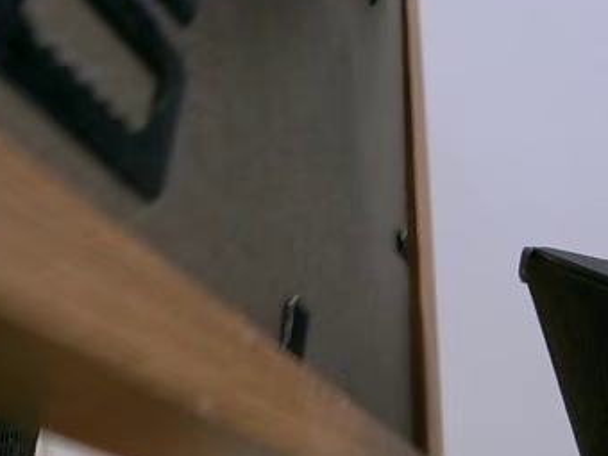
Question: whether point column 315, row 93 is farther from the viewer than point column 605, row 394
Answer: Yes.

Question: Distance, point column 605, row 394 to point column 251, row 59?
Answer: Approx. 62 millimeters.

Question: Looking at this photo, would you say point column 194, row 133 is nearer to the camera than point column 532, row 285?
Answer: Yes.

